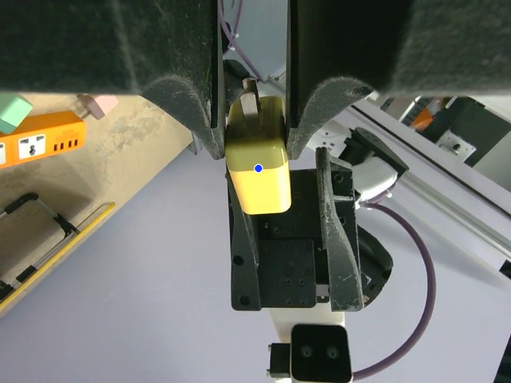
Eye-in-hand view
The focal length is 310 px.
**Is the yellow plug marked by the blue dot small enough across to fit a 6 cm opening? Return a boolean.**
True

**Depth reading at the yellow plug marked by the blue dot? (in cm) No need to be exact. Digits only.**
14

